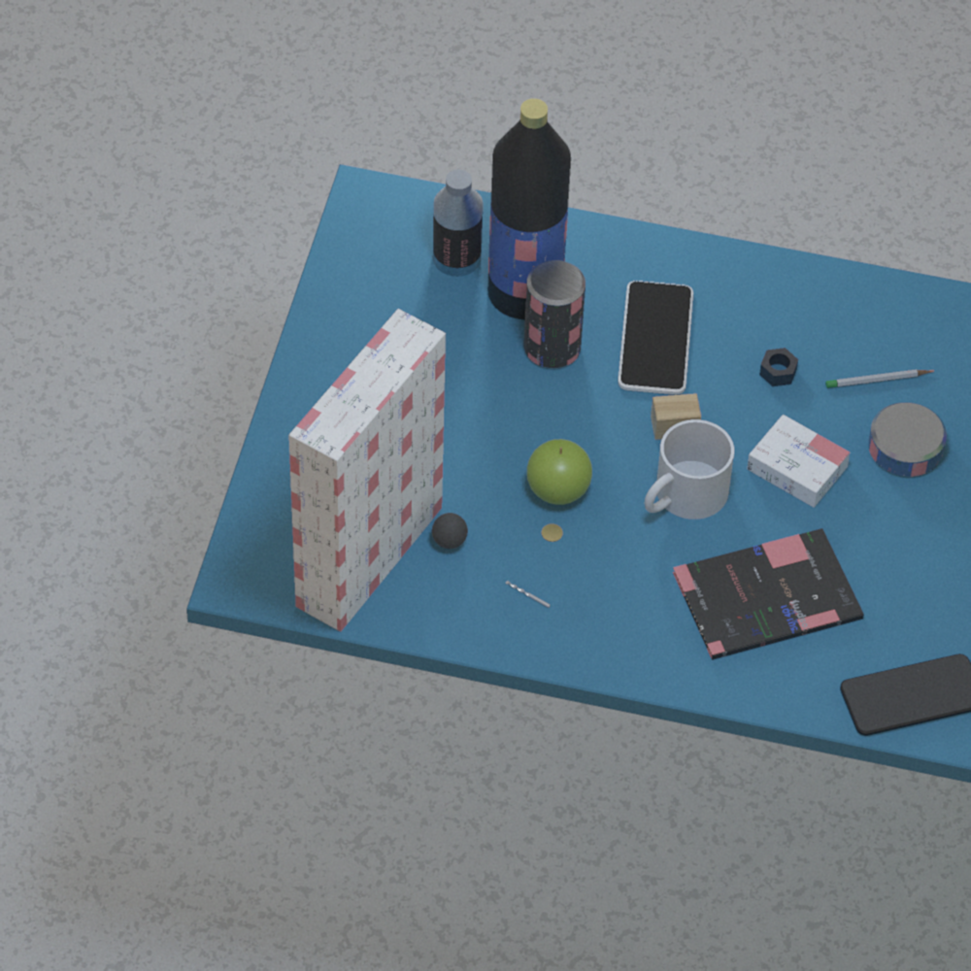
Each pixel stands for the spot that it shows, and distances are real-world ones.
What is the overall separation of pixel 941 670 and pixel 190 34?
2.078 metres

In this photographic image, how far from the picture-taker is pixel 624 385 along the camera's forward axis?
3.832 m

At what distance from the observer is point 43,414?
477.5cm

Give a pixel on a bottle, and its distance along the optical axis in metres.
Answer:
[526,206], 3.736 metres

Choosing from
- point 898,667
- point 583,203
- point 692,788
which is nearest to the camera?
point 898,667

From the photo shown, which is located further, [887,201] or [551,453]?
[887,201]

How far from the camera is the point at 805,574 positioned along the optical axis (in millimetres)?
3678

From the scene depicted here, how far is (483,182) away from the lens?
5.055 meters

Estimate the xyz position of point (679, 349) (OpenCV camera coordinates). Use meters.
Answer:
(0.223, -0.157, 3.864)

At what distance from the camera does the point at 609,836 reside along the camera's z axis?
4.383m

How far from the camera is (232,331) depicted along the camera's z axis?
487.2 centimetres

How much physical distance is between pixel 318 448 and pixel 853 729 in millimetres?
659

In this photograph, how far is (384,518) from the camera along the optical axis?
3584 millimetres

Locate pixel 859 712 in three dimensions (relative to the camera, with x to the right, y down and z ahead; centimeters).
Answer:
(39.9, 24.1, 357.5)

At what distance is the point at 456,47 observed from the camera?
5.220m

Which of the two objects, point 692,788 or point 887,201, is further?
point 887,201

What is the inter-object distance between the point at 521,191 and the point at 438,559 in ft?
1.372

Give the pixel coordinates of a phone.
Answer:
(909, 694)

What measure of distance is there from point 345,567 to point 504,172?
494mm
